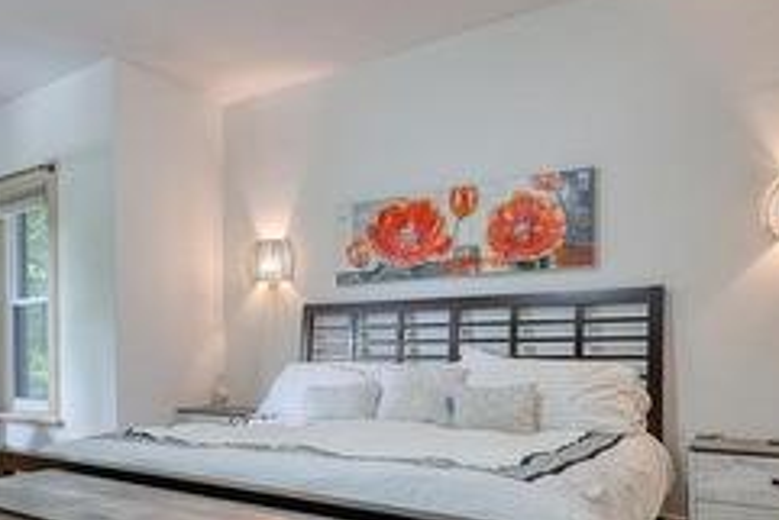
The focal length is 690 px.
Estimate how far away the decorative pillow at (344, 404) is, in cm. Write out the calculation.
Edges: (304, 402), (377, 400)
Real span ≈ 35.0 cm
Span in pixels = sqrt((377 - 304)^2 + (402 - 400)^2) = 73 px
Distance from the camera = focal length * real span / span in pixels = 690 * 35.0 / 73 = 330.8 cm
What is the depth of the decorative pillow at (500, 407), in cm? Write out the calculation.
Edges: (451, 406), (539, 407)
Real span ≈ 37.5 cm
Span in pixels = sqrt((539 - 451)^2 + (407 - 406)^2) = 88 px
Distance from the camera = focal length * real span / span in pixels = 690 * 37.5 / 88 = 294.0 cm
